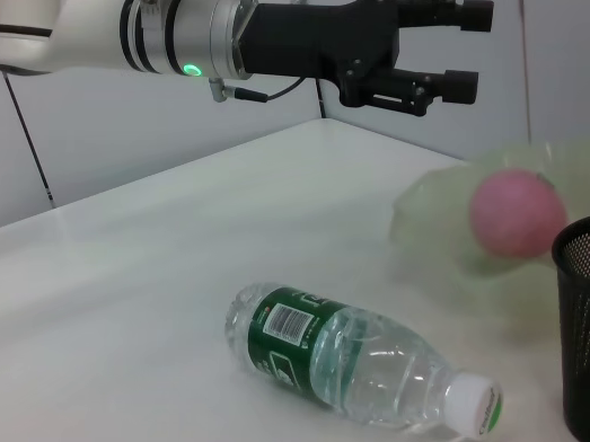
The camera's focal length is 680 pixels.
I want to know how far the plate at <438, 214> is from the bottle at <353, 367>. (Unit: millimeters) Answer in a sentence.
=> The bottle at <353, 367> lies at a distance from the plate at <438, 214> of about 216 mm.
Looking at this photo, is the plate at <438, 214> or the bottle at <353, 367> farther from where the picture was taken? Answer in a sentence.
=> Between the plate at <438, 214> and the bottle at <353, 367>, the greater distance from the camera belongs to the plate.
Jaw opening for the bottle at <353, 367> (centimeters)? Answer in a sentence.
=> The bottle at <353, 367> is roughly 6.5 cm across.
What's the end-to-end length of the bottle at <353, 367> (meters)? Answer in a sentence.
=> In real life, the bottle at <353, 367> is about 0.185 m long.
